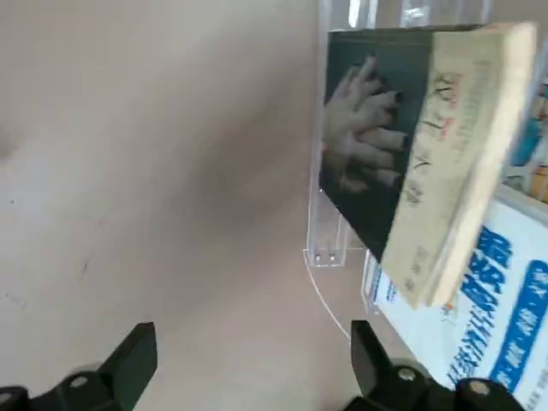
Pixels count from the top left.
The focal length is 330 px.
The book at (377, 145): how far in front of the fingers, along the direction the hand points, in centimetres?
11.2 centimetres
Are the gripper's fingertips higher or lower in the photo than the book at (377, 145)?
lower
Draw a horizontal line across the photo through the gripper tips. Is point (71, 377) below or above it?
below
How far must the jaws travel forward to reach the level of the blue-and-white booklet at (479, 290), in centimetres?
5.8 centimetres
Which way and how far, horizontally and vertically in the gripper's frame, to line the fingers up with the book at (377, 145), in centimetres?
right: 8.7 centimetres, up: 9.0 centimetres
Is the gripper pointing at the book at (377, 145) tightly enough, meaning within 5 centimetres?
no
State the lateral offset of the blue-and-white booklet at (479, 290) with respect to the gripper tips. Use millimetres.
right: 141 millimetres
